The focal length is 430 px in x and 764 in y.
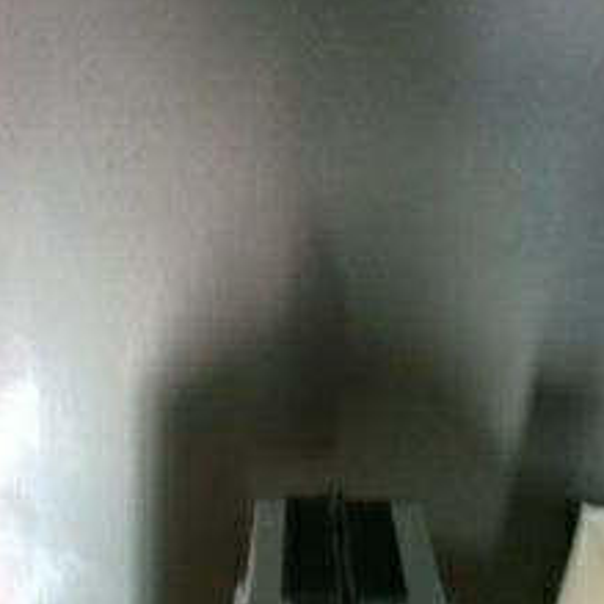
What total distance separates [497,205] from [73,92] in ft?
0.268

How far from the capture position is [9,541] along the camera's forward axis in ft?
0.364

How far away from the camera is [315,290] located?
0.297ft

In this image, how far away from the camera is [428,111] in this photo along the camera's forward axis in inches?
3.17

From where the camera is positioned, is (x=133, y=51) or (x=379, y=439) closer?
(x=133, y=51)

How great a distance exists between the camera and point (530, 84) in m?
0.079

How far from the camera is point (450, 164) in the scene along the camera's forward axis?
8.3cm

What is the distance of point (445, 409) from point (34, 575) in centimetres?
10.6

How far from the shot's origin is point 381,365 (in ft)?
0.311

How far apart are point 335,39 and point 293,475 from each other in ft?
0.185

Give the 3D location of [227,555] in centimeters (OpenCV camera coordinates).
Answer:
(-1.9, 3.6, 11.0)

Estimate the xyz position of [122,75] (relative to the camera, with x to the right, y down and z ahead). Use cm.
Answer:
(-3.3, -2.3, 8.1)

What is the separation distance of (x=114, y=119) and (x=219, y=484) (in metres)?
0.051

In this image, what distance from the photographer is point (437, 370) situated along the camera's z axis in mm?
95

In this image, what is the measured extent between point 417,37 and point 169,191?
0.050 meters

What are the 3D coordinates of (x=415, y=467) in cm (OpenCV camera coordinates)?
(2.6, 2.2, 10.2)

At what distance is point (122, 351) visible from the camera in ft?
0.315

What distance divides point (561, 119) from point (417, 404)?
42mm

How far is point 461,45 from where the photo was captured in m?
0.077
